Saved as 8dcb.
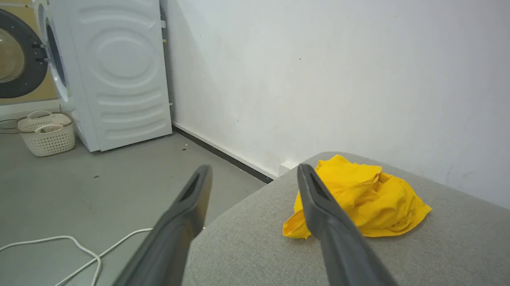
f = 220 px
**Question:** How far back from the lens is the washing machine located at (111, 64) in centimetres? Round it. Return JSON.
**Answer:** {"result_cm": 114}

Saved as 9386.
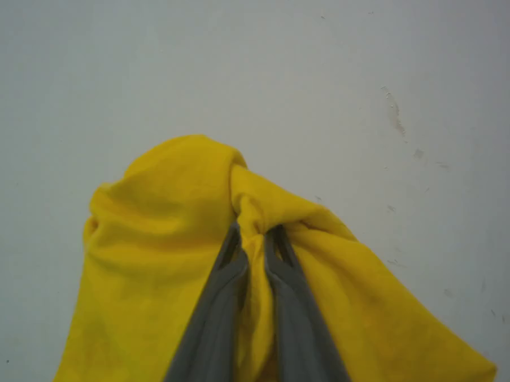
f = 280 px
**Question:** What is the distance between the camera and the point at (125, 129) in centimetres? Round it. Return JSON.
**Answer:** {"result_cm": 50}

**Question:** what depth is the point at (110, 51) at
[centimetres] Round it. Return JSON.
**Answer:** {"result_cm": 49}

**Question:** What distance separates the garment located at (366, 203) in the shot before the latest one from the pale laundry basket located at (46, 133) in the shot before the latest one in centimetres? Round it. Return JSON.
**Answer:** {"result_cm": 154}

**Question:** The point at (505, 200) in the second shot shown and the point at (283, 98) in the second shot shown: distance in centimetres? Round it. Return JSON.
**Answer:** {"result_cm": 41}

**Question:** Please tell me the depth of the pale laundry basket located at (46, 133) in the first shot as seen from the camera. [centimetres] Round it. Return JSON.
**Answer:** {"result_cm": 116}

